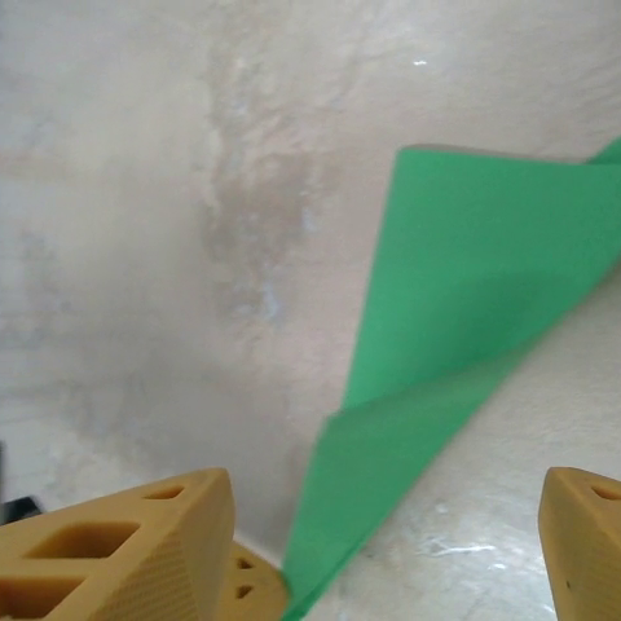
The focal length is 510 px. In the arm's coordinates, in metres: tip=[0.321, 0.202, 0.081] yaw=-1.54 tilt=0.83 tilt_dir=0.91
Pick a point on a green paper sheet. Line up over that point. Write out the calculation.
Green paper sheet: pixel (494, 245)
Spot straight below the gripper: (543, 429)
Offset right in the image ≈ -0.012 m
Offset up in the image ≈ 0.053 m
Image right, in the arm's axes = (cos(yaw), sin(yaw)) = (cos(-1.54), sin(-1.54)) = (0.031, -1.000)
Image up, in the arm's axes = (-sin(yaw), cos(yaw)) = (1.000, 0.031)
Move = offset right · image right + offset up · image up = -0.012 · (0.031, -1.000) + 0.053 · (1.000, 0.031) = (0.053, 0.014) m
New position = tip + move = (0.321, 0.202) + (0.053, 0.014) = (0.374, 0.216) m
Length of the move = √(0.053² + 0.014²) = 0.055 m
Already lined up (within 0.02 m)? 0.055 ≥ 0.02, so no
